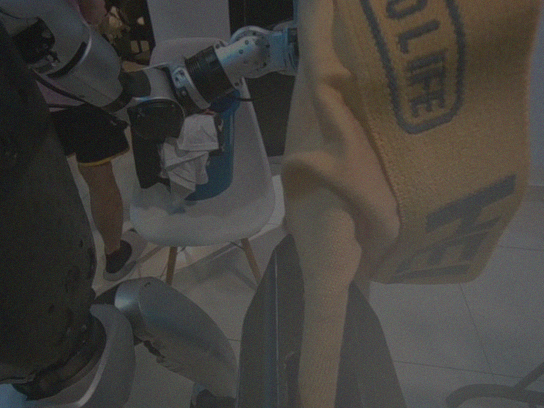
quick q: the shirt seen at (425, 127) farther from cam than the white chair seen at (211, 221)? No.
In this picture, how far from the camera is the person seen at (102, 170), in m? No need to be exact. 0.93 m.
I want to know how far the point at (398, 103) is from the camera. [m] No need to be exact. 0.07 m.
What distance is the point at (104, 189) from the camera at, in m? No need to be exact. 0.95 m.
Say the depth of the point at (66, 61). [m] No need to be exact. 0.28 m.
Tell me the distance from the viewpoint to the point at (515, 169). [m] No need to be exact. 0.07 m.
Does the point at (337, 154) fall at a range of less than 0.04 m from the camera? No.
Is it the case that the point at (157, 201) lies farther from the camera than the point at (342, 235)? Yes.
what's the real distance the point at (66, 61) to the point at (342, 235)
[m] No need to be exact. 0.31 m.
